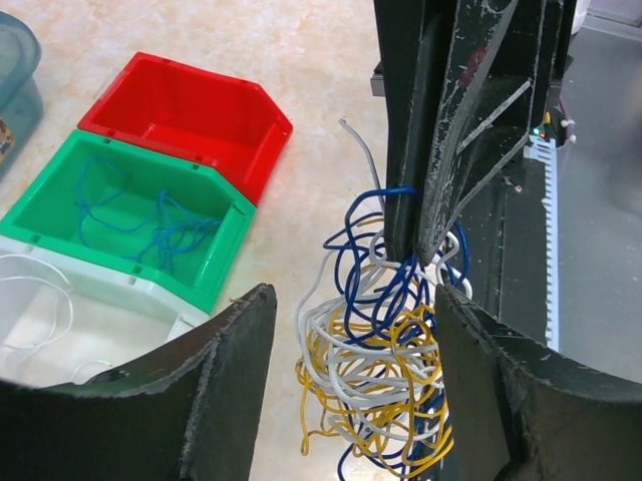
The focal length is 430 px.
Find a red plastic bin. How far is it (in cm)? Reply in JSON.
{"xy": [201, 115], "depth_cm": 50.7}
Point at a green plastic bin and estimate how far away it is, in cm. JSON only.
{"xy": [41, 222], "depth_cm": 38.6}
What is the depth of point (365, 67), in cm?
61.6
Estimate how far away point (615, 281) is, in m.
0.496
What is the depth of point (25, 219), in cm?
36.7
